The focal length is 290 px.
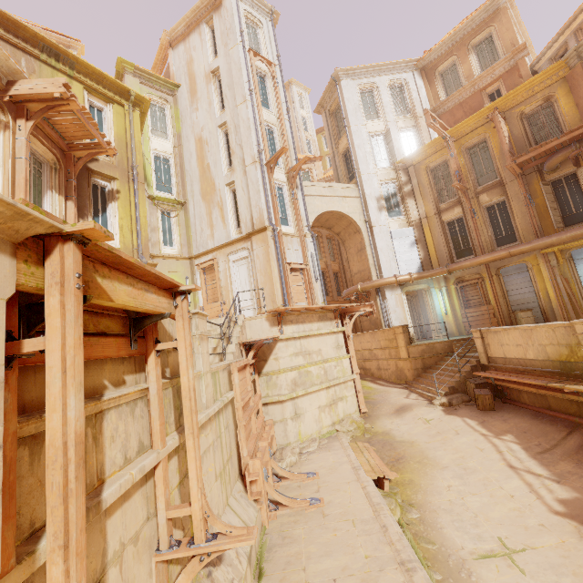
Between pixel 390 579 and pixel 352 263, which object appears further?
pixel 352 263

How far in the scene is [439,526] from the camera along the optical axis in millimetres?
6609

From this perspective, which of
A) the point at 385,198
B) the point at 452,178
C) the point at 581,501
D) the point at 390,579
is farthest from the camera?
the point at 385,198

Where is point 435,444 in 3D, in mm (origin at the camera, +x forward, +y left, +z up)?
(9781, -4845, -5120)

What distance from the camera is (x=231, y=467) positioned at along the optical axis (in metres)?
6.11

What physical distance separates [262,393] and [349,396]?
168 inches

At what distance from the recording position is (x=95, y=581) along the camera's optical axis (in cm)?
209

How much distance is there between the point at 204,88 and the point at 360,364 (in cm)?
2070

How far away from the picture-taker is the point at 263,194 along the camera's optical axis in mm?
15438

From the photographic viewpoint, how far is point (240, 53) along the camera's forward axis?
55.5ft

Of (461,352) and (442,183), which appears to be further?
(442,183)

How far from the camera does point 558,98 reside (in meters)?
14.5

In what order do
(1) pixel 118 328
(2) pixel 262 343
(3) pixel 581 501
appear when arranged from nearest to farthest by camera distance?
(1) pixel 118 328
(3) pixel 581 501
(2) pixel 262 343

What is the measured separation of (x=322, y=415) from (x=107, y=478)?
10249 mm

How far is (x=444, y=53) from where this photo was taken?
20516 mm

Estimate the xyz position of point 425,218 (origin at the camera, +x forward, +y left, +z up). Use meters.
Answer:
(19.36, -8.92, 4.87)

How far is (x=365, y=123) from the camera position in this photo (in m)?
21.2

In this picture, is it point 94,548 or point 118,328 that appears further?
point 118,328

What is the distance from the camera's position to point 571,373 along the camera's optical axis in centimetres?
851

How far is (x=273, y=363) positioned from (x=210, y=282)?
774cm

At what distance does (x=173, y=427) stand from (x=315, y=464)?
6.92 metres

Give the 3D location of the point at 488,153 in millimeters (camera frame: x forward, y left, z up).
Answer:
(17156, -11607, 8122)

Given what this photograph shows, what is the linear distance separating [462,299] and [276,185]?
1317cm
